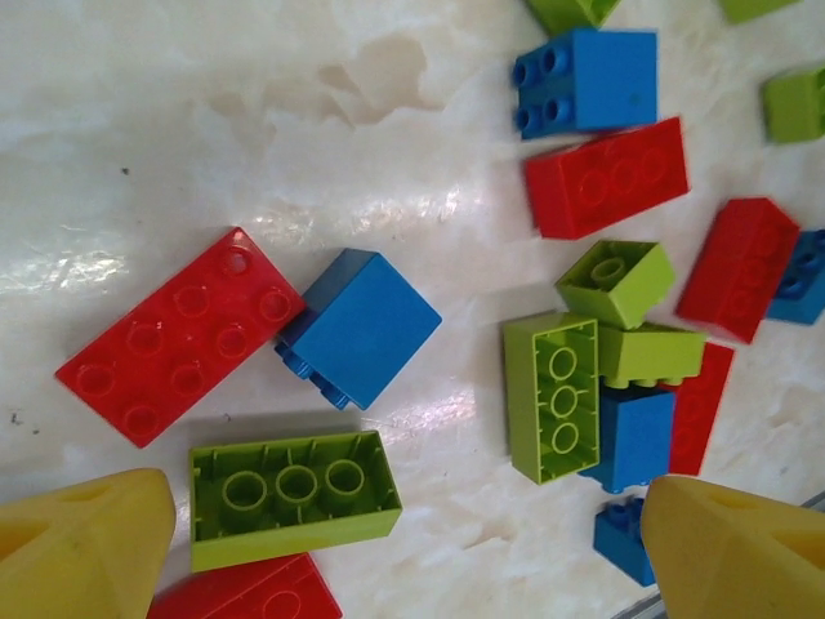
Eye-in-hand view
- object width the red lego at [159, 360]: 3.1 cm
